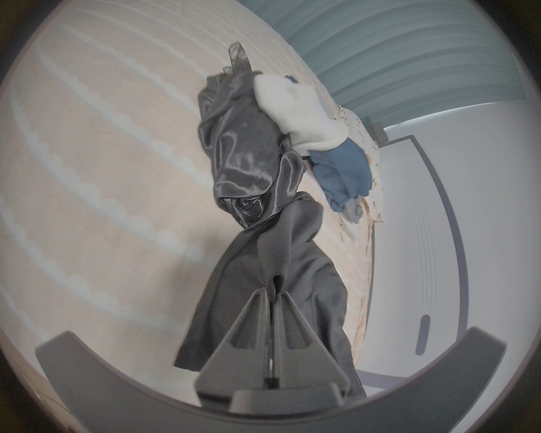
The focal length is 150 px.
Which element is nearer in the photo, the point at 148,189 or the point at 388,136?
the point at 148,189

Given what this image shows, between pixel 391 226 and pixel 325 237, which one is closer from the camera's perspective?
pixel 325 237

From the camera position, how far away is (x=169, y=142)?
12.7cm

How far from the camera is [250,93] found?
0.160 meters

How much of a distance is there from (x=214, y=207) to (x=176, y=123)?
4.36 inches

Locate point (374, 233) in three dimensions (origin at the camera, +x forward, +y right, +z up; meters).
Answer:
(0.651, 0.533, -0.087)

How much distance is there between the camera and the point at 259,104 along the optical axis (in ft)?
0.549

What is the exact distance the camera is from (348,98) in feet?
3.253

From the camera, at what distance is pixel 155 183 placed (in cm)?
11.7

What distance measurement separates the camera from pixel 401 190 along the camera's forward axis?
2.114 feet

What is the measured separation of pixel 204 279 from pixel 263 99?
0.756 feet

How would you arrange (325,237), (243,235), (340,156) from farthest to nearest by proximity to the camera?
(325,237) > (340,156) > (243,235)

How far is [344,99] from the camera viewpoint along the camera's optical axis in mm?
1012

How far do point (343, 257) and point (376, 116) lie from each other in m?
1.462

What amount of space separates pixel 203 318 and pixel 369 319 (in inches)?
26.64

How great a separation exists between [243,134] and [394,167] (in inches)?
40.94

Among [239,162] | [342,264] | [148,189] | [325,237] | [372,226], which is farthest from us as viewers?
[372,226]

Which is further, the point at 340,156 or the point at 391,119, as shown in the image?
the point at 391,119

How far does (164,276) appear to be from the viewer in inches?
4.36

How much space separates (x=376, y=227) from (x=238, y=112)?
80.0cm

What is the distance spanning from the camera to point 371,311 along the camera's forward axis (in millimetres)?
470

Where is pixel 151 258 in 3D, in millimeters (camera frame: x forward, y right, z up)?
(106, -106, -38)

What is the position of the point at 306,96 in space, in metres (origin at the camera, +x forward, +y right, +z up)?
(0.172, 0.053, 0.175)
